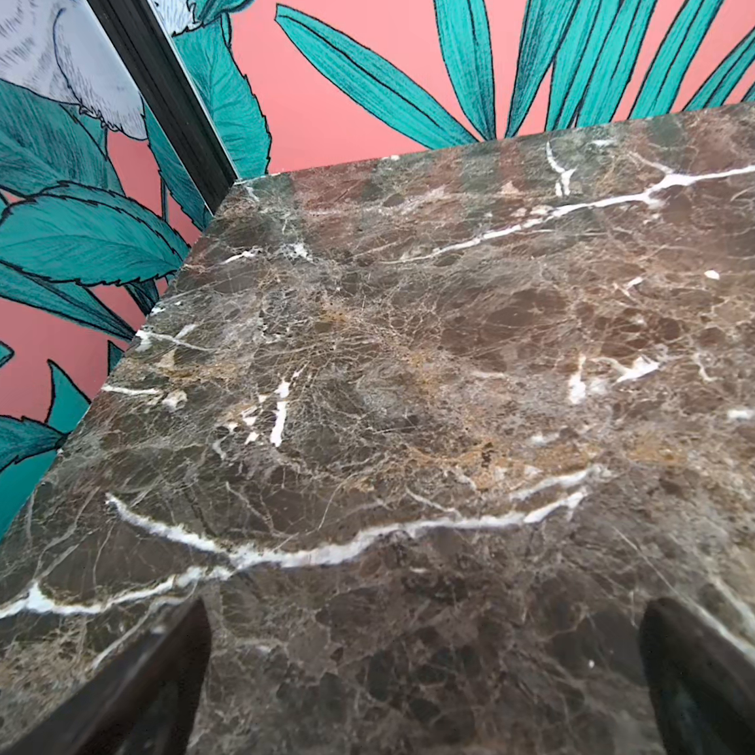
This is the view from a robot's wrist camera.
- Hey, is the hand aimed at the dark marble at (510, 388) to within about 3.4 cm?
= No
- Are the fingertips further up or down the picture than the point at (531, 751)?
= Up
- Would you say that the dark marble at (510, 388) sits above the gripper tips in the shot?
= Yes
